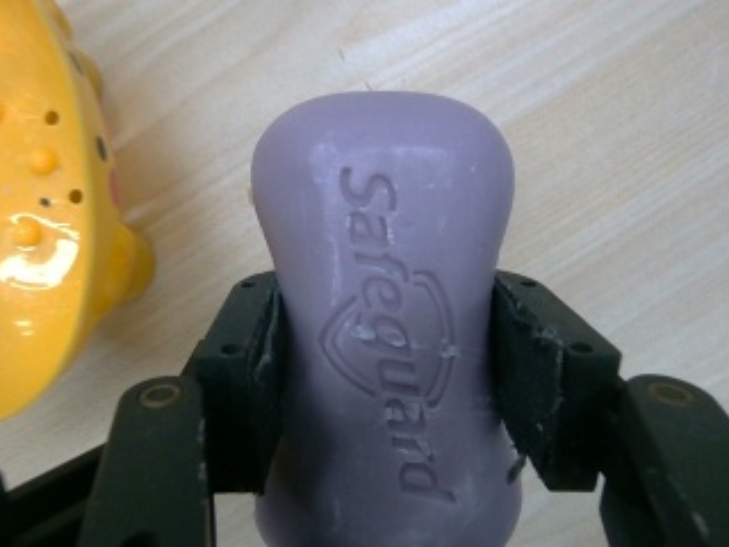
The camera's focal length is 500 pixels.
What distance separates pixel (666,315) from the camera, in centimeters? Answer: 17.6 centimeters
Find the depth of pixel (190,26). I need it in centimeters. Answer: 16.0 centimeters
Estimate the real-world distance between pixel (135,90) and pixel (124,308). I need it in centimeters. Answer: 7.2 centimeters
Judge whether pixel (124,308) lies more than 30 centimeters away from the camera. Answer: no
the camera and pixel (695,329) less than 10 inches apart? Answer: yes
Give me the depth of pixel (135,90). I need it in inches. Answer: 6.3 inches
